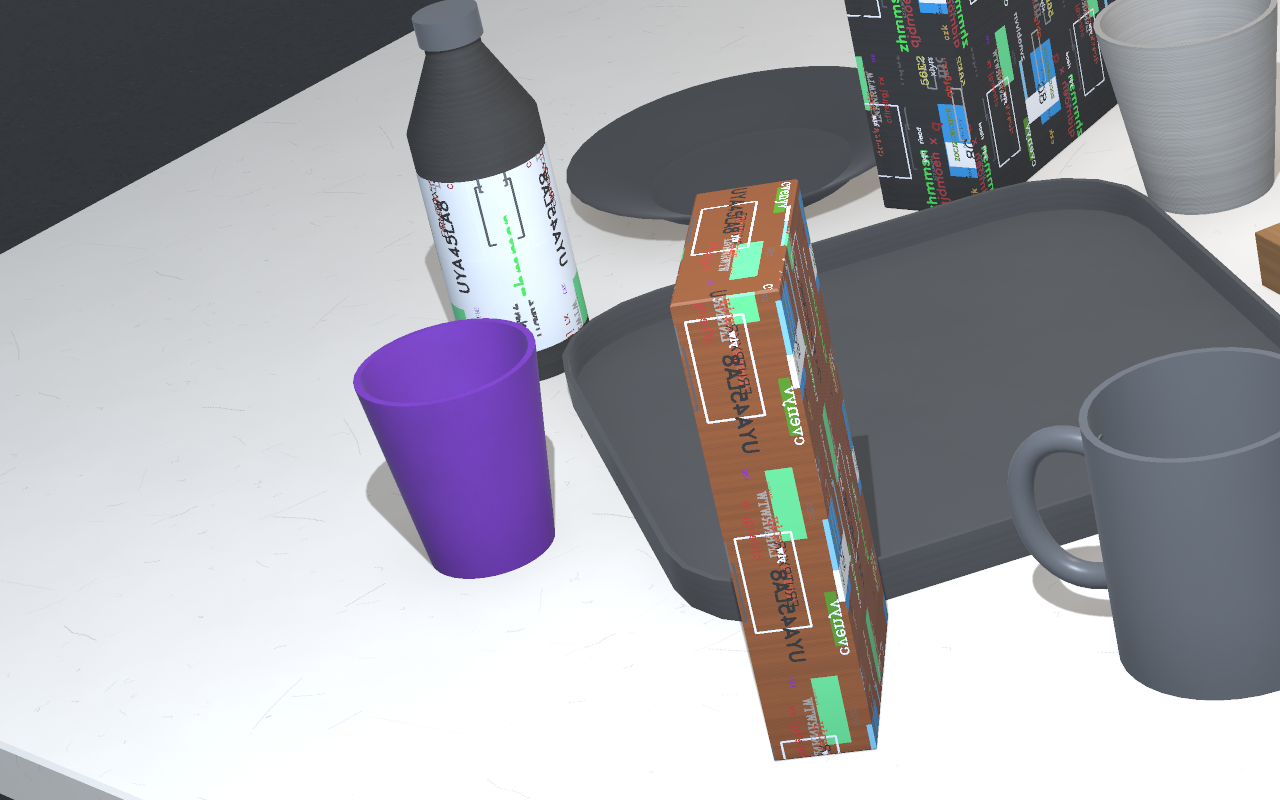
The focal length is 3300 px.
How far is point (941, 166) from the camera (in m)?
1.581
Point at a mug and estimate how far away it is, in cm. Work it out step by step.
Position in the image: (1178, 517)
Edge pixels: (1143, 362), (1143, 684)
Size in the image = 684 - 362 = 322 px
Actual size ≈ 11.6 cm
Depth = focal length · actual size / size in the image = 3300 · 11.6 / 322 = 118.9 cm
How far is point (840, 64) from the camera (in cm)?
180.1
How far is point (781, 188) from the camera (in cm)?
118.3
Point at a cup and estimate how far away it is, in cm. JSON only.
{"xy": [1196, 97], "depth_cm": 149.5}
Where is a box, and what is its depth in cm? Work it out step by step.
Position in the image: (782, 468)
Edge pixels: (722, 190), (839, 752)
Size in the image = √((839 - 722)² + (752 - 190)²) = 574 px
Actual size ≈ 20.6 cm
Depth = focal length · actual size / size in the image = 3300 · 20.6 / 574 = 118.4 cm
